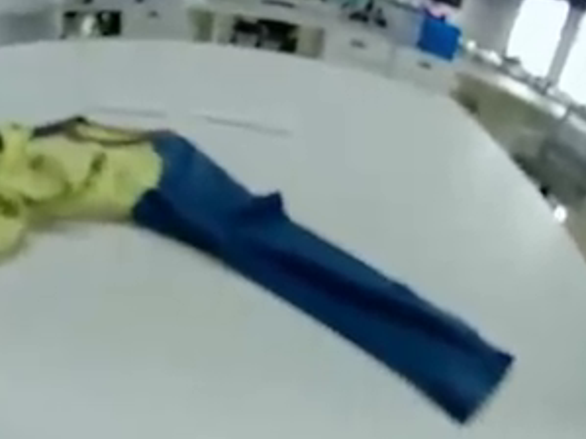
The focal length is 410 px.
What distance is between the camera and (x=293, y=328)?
269 mm

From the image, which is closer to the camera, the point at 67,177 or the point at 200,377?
the point at 200,377

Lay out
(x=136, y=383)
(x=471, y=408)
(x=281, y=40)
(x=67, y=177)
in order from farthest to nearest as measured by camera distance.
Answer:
1. (x=281, y=40)
2. (x=67, y=177)
3. (x=471, y=408)
4. (x=136, y=383)

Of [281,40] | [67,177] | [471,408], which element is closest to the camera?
[471,408]

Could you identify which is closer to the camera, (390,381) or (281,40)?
(390,381)

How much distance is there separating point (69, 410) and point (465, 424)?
246 mm

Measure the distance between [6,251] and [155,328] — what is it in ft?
0.494

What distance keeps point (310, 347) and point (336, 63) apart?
232.8cm

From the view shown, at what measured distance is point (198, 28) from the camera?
254.0cm

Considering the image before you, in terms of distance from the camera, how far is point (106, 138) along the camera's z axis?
0.451 m

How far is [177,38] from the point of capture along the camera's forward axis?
226.2cm

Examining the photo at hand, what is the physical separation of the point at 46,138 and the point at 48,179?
16.6cm

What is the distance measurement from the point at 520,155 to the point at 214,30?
2429 millimetres

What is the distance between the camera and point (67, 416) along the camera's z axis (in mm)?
178

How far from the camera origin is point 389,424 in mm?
219

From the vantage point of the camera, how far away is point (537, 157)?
232.3 cm

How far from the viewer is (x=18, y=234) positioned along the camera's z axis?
27.4 cm

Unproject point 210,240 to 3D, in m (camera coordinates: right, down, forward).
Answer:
(-0.062, 0.015, 0.308)

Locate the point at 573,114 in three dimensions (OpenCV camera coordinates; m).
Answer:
(1.909, -0.833, 2.292)

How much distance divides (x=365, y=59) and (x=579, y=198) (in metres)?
1.517

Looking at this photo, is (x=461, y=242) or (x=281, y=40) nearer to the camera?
(x=461, y=242)

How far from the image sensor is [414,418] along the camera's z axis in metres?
0.226

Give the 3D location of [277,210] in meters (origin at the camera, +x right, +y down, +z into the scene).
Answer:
(-0.014, -0.008, 0.368)
